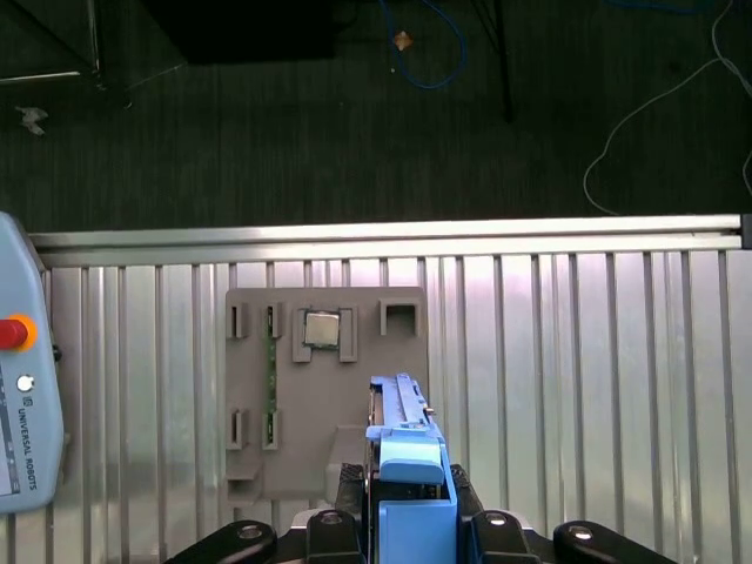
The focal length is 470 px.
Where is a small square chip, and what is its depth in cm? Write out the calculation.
Location: (320, 330)
Edges: (321, 311), (321, 348)
Apparent size = 348 − 311 = 37 px
True size ≈ 3.6 cm
Depth = focal length × true size / apparent size = 470 × 3.6 / 37 = 45.7 cm
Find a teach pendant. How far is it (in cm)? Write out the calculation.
Location: (24, 401)
Edges: (32, 247), (32, 510)
Apparent size = 510 − 247 = 263 px
True size ≈ 25.8 cm
Depth = focal length × true size / apparent size = 470 × 25.8 / 263 = 46.1 cm
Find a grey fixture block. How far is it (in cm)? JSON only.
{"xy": [354, 401], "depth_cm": 47.3}
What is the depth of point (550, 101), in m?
1.320
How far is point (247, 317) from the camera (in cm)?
47.3
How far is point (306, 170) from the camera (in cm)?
130.5
